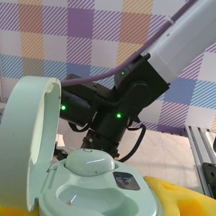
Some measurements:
Quick check: how far is the spot at pixel 203,20 from the mint case @ 101,202?
[1] 50.6 cm
[2] 93.8 cm
[3] 27.3 cm
[3] 27.3 cm

Is the mint case @ 101,202 set back farther from the camera than the spot at pixel 98,16?
[1] No
[2] Yes
[1] No

Identify whichever of the spot at pixel 138,9 and the spot at pixel 152,106 lies farther from the camera.
[1] the spot at pixel 138,9
[2] the spot at pixel 152,106
[2] the spot at pixel 152,106

Is the distance from the camera to the spot at pixel 188,72 greater than the distance to the spot at pixel 203,20?
[1] Yes
[2] No
[1] Yes

